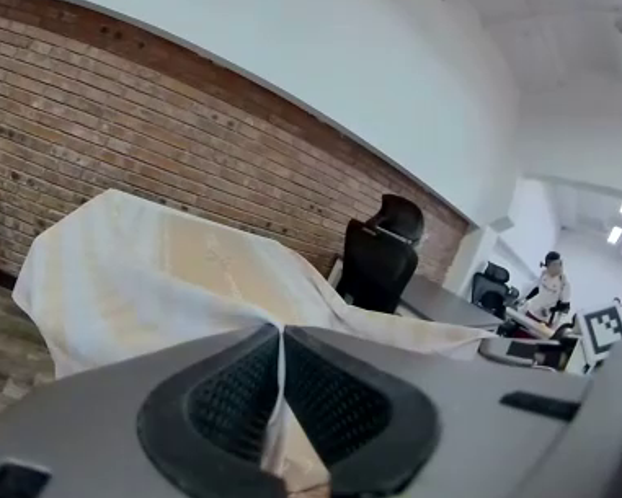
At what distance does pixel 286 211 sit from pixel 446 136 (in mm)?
1333

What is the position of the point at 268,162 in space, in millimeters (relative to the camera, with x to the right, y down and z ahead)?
(-215, -444, 1202)

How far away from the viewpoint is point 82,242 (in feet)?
1.31

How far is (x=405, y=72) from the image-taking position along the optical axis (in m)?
1.25

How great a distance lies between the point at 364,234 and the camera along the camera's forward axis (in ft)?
4.15

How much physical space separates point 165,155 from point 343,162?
992 millimetres

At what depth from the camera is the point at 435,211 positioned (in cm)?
206.2

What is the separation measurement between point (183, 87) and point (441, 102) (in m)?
1.68

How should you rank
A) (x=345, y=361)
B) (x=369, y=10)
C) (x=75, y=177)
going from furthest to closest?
(x=369, y=10) > (x=75, y=177) > (x=345, y=361)

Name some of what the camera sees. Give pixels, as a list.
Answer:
- tablecloth [149,276]

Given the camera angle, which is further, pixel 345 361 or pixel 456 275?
pixel 456 275

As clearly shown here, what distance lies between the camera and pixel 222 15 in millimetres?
706

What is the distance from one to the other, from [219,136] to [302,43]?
610 millimetres

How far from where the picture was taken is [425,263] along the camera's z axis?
2.26m

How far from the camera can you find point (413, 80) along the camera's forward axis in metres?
1.30

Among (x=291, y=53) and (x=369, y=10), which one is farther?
(x=369, y=10)

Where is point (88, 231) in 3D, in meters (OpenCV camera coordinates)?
(-0.521, -0.022, 0.451)

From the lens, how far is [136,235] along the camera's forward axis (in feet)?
1.86
